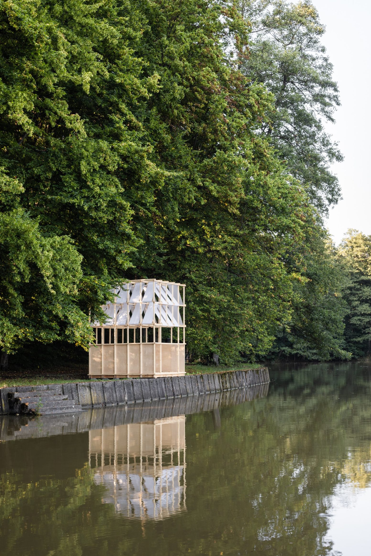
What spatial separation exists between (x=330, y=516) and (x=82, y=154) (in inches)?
589

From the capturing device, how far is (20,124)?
58.1ft

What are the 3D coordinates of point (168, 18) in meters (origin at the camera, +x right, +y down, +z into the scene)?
(-0.70, -10.50, 27.24)

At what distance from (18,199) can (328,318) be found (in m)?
27.5

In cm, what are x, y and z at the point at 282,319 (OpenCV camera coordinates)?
(500, 215, 3469)

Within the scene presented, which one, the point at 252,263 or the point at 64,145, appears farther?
the point at 252,263

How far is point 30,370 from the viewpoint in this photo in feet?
87.9

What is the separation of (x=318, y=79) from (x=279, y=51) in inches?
106

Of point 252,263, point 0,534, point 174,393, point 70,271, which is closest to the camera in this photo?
point 0,534

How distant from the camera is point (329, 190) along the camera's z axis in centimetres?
3722

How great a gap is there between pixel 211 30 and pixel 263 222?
25.9 ft

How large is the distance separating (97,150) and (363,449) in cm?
1252

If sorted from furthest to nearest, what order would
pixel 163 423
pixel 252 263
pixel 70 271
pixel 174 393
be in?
pixel 252 263 → pixel 174 393 → pixel 70 271 → pixel 163 423

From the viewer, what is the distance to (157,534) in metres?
5.78

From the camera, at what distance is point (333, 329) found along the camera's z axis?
4178 cm

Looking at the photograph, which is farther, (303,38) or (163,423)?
(303,38)

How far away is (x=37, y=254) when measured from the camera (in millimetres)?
16424

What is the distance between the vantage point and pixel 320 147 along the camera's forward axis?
37731 millimetres

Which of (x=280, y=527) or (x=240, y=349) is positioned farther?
(x=240, y=349)

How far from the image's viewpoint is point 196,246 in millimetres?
27377

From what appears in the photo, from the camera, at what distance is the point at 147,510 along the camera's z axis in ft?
21.9

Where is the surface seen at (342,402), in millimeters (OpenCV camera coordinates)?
(4833, 3846, 20800)

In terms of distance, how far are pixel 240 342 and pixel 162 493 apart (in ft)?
76.6
